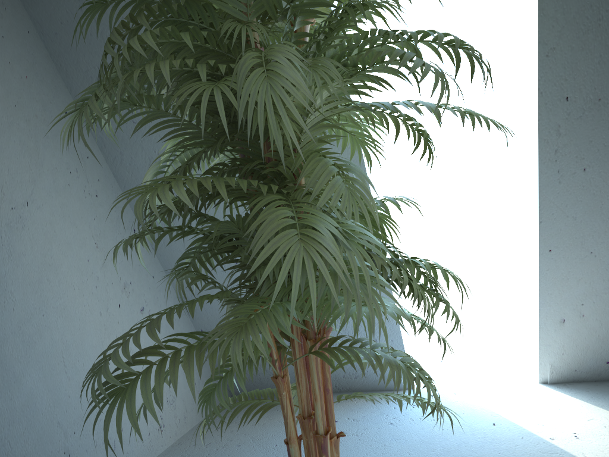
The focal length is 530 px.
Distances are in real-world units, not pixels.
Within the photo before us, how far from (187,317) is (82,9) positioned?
5.23 feet

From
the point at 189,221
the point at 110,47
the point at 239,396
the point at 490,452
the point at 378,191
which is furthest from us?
the point at 378,191

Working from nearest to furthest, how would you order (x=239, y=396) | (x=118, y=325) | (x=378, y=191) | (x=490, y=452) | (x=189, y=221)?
(x=189, y=221)
(x=239, y=396)
(x=490, y=452)
(x=118, y=325)
(x=378, y=191)

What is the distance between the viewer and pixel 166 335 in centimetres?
264

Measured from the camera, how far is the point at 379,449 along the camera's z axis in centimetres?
222

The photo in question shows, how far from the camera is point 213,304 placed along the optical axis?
280 cm

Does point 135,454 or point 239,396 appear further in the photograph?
point 135,454

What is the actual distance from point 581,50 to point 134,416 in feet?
5.85

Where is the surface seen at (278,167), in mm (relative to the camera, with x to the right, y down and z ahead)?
(-53, -124, 1071)

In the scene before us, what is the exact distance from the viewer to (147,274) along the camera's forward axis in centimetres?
254

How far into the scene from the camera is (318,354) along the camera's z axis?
43.4 inches

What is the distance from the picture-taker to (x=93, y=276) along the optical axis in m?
2.16

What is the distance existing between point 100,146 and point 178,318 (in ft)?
3.22

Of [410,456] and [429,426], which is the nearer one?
[410,456]

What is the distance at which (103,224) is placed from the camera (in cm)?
226

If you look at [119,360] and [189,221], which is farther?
[189,221]

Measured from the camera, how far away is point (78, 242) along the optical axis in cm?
210

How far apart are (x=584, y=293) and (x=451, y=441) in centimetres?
91

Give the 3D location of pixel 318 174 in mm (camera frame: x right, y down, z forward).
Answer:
(25, -98, 946)

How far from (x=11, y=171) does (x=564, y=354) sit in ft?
8.57

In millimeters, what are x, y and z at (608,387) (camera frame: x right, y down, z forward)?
(1520, 793, 2640)

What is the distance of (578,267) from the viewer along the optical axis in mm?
2329

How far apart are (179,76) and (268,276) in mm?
525
